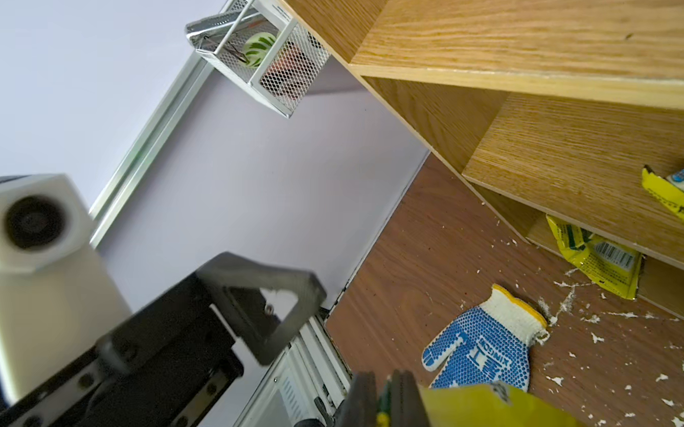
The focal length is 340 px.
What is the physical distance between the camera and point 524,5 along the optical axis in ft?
0.452

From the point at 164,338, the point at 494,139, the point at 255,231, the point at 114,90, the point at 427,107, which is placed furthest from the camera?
the point at 255,231

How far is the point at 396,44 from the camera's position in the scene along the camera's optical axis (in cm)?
20.5

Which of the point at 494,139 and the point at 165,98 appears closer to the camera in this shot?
the point at 494,139

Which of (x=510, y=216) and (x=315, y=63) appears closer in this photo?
(x=510, y=216)

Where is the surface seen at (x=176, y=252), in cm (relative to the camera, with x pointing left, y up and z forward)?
(26.1, -5.6, 58.1)

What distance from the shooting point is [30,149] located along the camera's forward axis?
1.533 feet

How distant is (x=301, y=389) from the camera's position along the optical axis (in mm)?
611

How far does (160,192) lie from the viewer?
540mm

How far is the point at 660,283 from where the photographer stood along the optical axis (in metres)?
0.289

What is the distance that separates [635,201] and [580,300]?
0.183 metres

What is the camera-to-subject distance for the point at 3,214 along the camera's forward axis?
13.6 cm

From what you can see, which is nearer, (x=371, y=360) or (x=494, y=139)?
(x=494, y=139)

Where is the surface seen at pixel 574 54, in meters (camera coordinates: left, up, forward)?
(-0.081, 0.051, 0.110)

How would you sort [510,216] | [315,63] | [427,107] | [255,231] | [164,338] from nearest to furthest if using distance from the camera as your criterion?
1. [164,338]
2. [427,107]
3. [510,216]
4. [315,63]
5. [255,231]

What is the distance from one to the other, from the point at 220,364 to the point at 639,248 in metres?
0.259

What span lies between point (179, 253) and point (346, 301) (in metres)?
0.284

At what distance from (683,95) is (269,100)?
1.271ft

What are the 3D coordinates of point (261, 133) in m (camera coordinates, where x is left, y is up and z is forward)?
(0.126, 0.122, 0.569)

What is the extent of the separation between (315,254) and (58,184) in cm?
54.9

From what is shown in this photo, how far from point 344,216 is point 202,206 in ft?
0.835

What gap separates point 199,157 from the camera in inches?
21.44

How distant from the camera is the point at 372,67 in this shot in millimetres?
216
